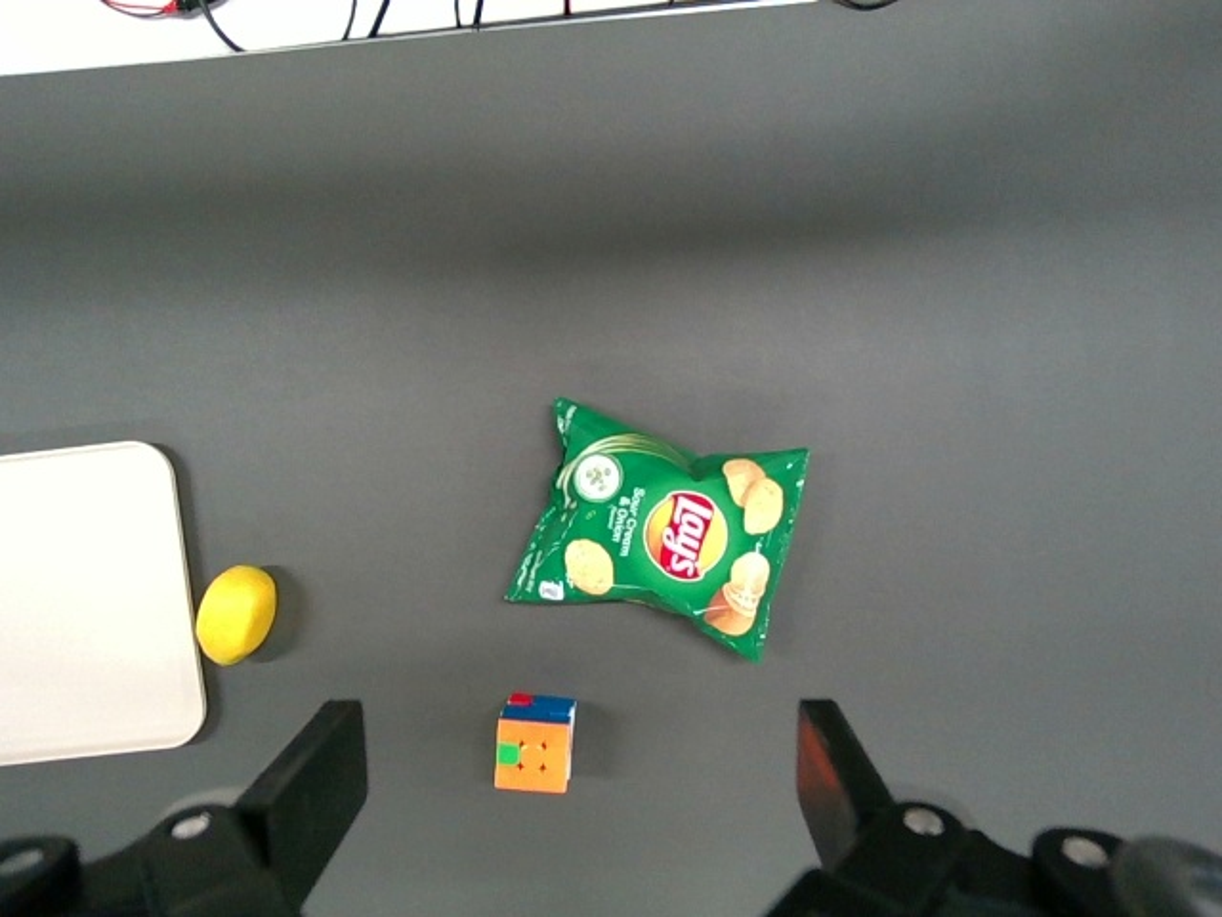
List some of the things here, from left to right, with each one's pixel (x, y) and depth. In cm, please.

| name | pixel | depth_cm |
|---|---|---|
| yellow lemon | [235, 616] | 58.1 |
| colorful puzzle cube | [533, 732] | 56.5 |
| green chip bag | [631, 514] | 54.9 |

